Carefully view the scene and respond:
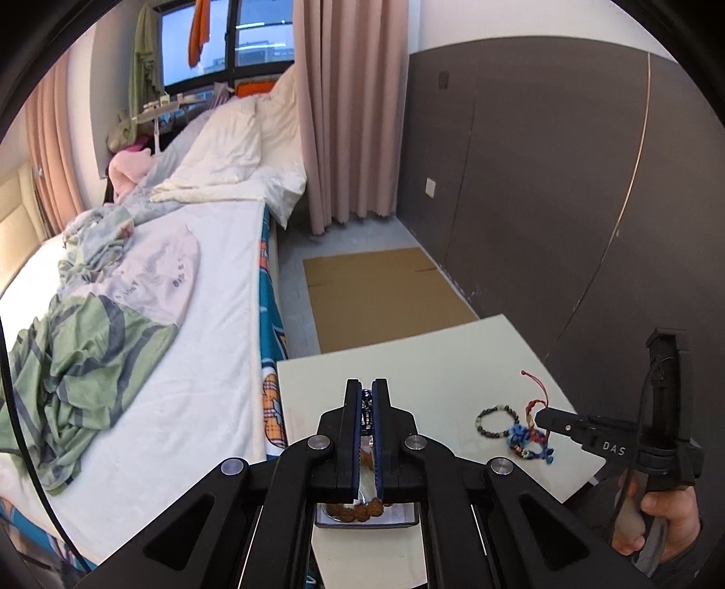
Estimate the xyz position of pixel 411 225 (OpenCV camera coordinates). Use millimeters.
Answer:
(302, -565, 1696)

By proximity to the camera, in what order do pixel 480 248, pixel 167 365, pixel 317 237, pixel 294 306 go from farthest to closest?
pixel 317 237 > pixel 294 306 > pixel 480 248 > pixel 167 365

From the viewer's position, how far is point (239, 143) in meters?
1.18

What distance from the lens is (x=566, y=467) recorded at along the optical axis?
0.932 feet

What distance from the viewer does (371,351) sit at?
453 millimetres

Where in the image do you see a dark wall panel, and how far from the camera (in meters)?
(544,181), 0.678 meters

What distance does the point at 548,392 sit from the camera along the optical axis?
0.39m

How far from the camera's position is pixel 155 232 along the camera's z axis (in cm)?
77.9

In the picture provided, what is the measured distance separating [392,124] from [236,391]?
1.61m

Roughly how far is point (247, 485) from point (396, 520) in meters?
0.24

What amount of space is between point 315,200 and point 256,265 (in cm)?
92.1

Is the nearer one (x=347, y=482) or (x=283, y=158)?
(x=347, y=482)

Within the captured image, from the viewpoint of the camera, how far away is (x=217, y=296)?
1.752 ft

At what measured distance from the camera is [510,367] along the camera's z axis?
0.43 metres

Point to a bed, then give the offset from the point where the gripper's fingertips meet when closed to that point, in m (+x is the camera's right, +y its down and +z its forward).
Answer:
[204,317], offset (-0.314, -0.029, 0.356)

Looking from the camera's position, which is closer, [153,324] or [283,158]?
[153,324]

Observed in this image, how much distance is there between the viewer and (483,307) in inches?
44.93

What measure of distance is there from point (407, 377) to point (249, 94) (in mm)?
2395

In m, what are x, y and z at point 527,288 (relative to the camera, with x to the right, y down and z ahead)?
(0.577, -0.093, 0.865)
